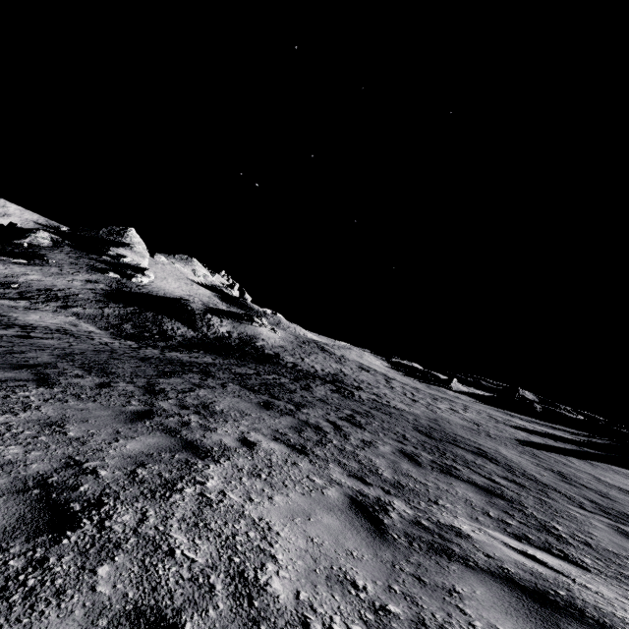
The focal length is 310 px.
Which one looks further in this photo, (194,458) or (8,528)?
(194,458)

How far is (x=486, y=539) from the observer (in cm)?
385

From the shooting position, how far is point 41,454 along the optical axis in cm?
329

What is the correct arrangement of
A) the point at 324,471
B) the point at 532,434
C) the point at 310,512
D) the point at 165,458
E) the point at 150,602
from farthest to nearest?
the point at 532,434
the point at 324,471
the point at 165,458
the point at 310,512
the point at 150,602

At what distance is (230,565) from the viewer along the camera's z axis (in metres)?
2.23

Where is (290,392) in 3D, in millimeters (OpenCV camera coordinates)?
(-984, 3193, 12852)

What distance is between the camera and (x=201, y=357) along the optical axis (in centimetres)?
2033

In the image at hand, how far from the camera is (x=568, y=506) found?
22.7 feet

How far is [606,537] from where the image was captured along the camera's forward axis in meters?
5.42

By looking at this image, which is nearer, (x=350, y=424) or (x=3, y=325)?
(x=350, y=424)

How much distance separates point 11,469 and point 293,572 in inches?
106

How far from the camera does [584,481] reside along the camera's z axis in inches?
411

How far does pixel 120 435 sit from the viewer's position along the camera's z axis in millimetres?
4383

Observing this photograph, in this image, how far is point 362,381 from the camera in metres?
26.5

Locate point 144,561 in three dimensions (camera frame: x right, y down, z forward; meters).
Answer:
(-1.10, 1.60, 2.04)

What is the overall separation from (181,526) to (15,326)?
17.7 m

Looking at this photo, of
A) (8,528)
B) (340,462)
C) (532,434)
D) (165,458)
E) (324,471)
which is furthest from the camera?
(532,434)

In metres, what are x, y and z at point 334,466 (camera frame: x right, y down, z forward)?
(0.36, 2.69, 5.57)

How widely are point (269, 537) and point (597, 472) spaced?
17182 mm

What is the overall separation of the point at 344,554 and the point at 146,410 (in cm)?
477

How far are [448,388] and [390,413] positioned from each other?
52.4 meters

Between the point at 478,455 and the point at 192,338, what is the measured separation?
26838mm

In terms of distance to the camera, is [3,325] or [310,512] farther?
[3,325]
